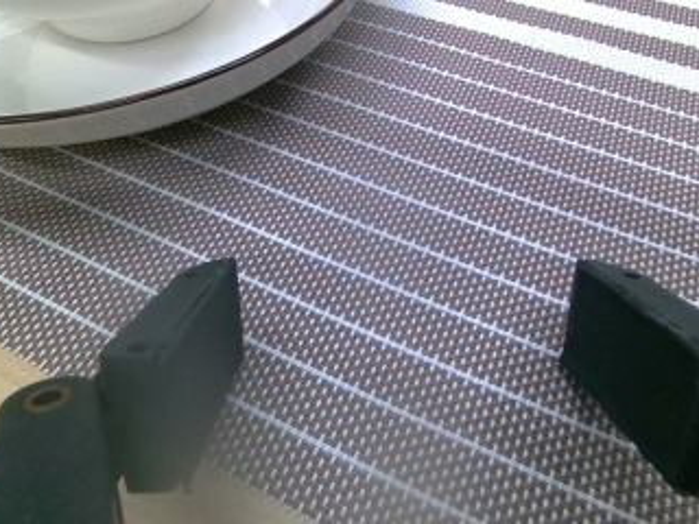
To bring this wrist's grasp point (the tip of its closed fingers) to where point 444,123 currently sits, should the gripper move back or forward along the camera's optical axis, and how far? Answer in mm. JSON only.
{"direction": "forward", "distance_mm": 27}

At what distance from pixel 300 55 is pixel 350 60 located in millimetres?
35

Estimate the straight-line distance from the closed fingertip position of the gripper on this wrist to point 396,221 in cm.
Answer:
2.0

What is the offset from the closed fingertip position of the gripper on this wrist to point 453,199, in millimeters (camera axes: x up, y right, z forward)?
(23, 16, 14)

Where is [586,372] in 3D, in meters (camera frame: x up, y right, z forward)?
(-0.021, 0.044, 0.087)

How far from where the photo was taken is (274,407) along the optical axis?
101mm

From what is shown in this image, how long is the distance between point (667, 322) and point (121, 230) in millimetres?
120

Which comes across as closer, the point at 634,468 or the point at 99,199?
the point at 634,468

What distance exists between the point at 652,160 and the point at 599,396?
0.266 feet

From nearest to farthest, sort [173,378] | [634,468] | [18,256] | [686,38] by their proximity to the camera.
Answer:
1. [173,378]
2. [634,468]
3. [18,256]
4. [686,38]

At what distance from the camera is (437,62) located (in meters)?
0.152

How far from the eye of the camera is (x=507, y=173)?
0.130 m

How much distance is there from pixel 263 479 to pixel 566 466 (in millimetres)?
60

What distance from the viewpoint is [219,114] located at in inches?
5.64

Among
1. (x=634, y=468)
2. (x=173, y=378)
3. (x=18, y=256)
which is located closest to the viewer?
(x=173, y=378)

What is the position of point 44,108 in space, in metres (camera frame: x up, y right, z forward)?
(0.043, -0.085, 0.133)

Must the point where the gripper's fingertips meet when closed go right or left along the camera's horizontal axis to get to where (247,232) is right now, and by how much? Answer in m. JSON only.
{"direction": "left", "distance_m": 0.038}

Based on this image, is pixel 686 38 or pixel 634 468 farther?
pixel 686 38

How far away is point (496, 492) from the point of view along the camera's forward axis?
9.1 cm

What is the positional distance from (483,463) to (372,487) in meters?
0.023

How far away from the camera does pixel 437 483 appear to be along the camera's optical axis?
0.304 feet

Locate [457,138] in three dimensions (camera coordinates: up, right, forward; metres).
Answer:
(0.036, 0.031, 0.136)

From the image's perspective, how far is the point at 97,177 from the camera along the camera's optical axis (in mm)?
132

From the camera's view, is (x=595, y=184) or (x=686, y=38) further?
(x=686, y=38)

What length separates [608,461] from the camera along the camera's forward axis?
0.306ft

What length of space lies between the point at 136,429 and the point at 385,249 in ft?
0.241

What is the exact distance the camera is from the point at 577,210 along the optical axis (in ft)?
0.404
